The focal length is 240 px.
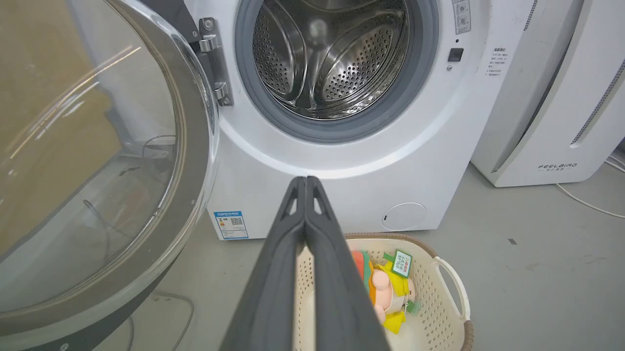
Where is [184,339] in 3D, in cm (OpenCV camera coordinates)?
(-26.1, 36.1, 49.1)

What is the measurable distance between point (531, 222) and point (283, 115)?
2.672 feet

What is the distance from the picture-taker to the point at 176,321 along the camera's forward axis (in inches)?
20.45

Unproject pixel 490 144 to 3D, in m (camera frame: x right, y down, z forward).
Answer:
(0.643, -0.087, 0.823)

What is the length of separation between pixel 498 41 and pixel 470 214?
548 millimetres

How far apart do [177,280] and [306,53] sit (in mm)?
733

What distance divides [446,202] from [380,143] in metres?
0.26

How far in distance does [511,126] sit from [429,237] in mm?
442

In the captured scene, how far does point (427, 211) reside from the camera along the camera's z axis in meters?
0.61

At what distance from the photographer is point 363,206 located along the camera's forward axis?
1.937ft

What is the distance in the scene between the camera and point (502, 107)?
0.75 meters

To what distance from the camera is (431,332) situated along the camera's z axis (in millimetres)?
432

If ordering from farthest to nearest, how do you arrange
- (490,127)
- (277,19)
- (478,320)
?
(490,127) → (277,19) → (478,320)

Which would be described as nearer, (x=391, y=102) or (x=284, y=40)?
(x=391, y=102)

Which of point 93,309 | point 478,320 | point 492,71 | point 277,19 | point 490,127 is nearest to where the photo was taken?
point 93,309

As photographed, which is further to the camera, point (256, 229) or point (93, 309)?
point (256, 229)

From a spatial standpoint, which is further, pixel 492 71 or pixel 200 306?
pixel 200 306

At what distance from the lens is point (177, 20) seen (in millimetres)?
299

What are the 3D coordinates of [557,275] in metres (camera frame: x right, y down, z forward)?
(0.634, 0.271, 0.565)

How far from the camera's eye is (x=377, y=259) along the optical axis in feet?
1.69

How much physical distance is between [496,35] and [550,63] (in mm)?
401

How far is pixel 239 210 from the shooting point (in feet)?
1.92

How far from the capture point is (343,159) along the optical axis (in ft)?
1.72
